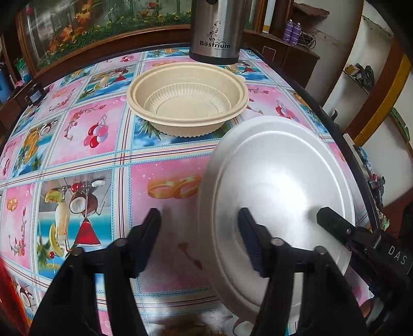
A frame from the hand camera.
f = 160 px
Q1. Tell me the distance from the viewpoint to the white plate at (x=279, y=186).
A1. Its depth is about 14.0 cm.

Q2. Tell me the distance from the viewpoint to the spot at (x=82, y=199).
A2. Its depth is about 13.5 cm.

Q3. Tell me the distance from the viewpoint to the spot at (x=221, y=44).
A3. Its depth is about 26.0 cm.

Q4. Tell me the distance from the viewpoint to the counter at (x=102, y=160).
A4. Its depth is about 16.1 cm.

